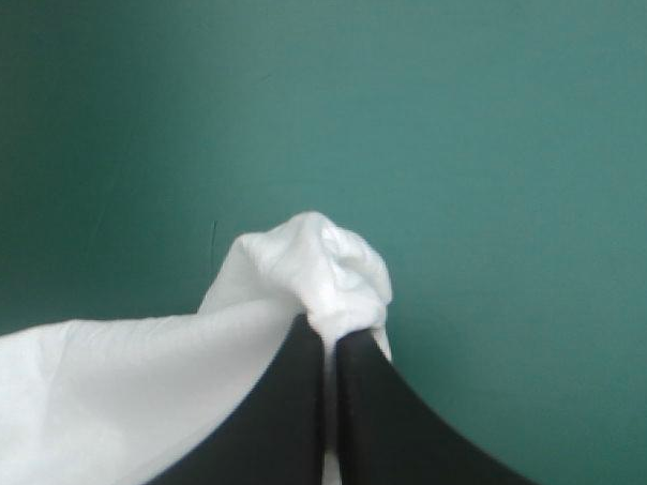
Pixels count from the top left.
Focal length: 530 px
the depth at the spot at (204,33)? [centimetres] Roughly 21.0 cm
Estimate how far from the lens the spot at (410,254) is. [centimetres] Roughly 20.2 cm
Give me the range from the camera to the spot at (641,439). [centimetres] Roughly 19.5 cm
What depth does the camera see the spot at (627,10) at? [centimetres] Roughly 21.2 cm
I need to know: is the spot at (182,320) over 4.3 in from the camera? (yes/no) Yes
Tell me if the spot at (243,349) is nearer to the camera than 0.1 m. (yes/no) No
